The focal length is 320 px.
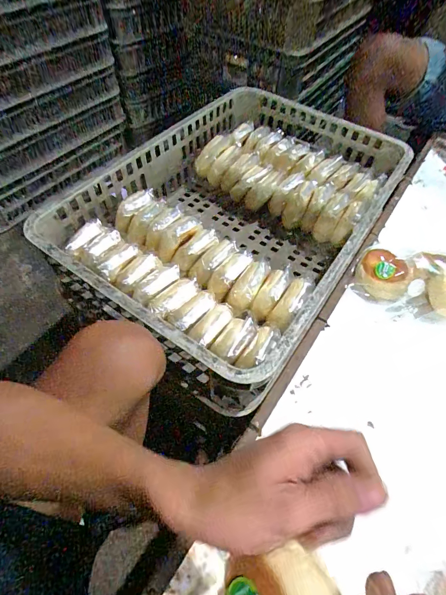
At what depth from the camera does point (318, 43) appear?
951 millimetres

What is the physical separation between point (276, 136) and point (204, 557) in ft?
2.596

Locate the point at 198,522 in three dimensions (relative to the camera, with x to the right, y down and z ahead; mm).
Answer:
(-15, 135, 192)

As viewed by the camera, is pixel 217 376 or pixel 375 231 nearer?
pixel 217 376

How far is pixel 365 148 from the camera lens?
67.9 cm

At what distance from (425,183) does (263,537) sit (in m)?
0.870

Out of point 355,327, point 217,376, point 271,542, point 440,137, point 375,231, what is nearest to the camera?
point 271,542

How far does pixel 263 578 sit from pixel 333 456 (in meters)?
0.079

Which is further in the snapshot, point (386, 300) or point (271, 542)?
point (386, 300)

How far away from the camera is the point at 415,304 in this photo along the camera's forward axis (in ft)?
1.793

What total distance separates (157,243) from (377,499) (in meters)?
0.475

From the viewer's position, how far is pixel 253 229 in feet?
2.248

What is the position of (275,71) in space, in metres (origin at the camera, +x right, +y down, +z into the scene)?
(0.164, -0.700, 0.993)

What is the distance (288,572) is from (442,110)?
1087 mm

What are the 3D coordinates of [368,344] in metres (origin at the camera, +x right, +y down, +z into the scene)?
(0.247, 0.080, 0.544)

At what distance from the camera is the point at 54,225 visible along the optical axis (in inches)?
21.11

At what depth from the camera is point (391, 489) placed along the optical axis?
1.363 feet

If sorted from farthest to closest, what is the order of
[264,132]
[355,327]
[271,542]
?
[264,132] → [355,327] → [271,542]

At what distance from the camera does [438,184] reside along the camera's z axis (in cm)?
78.8

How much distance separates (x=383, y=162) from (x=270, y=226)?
0.278 metres

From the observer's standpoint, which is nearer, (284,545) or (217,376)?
(284,545)

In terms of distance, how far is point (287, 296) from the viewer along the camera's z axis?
47.2 cm

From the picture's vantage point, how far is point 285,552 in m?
0.187
